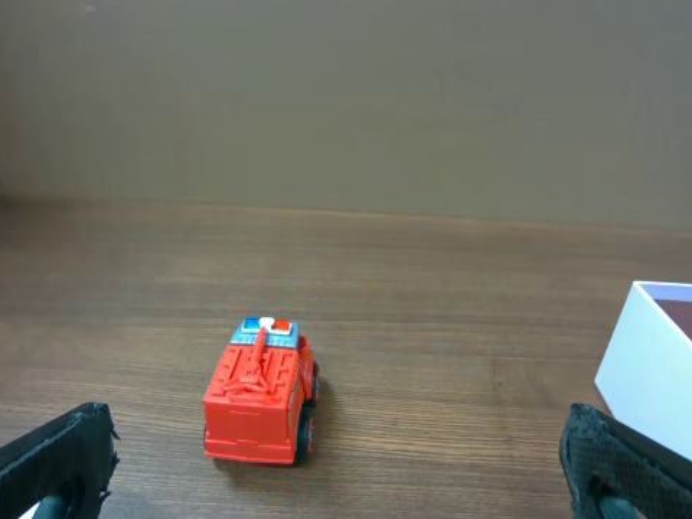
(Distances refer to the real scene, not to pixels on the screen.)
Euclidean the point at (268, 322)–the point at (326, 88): 35.7 cm.
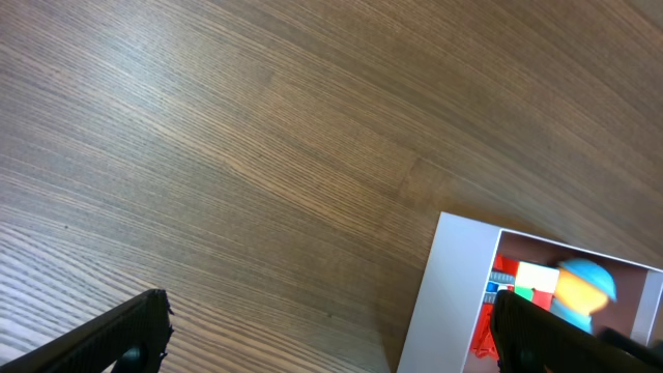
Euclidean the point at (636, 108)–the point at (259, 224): 46.3 cm.
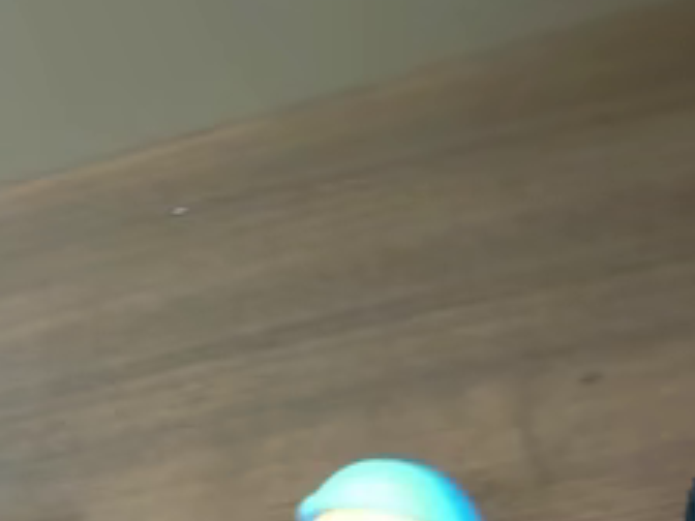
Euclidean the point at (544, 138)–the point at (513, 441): 21.0 cm.
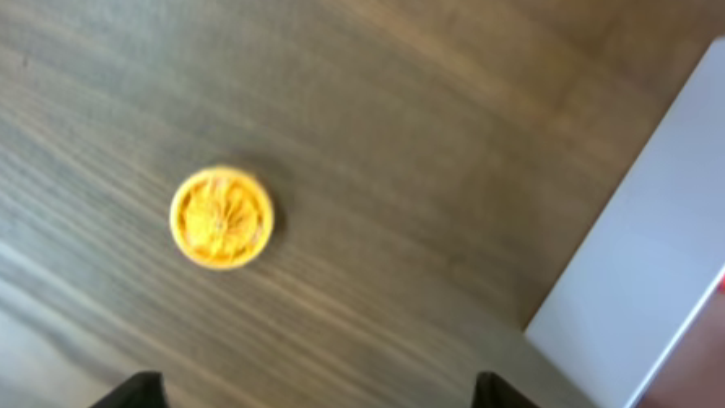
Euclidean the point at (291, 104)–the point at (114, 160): 9.7 cm.
